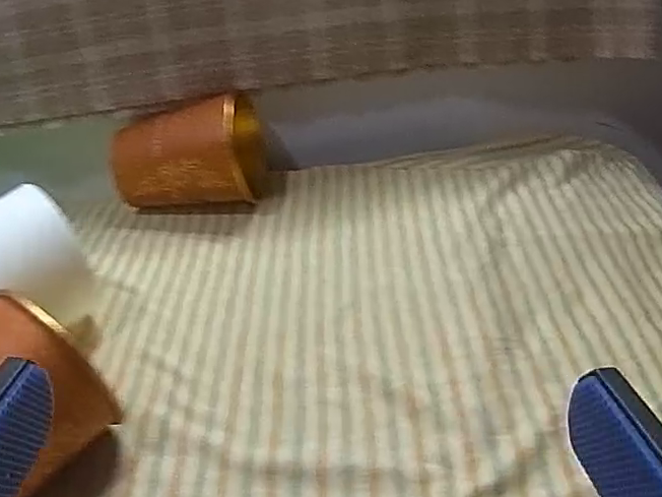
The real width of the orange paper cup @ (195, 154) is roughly 0.060m.
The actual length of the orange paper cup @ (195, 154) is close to 0.098m.
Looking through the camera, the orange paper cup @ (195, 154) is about 0.360m away.
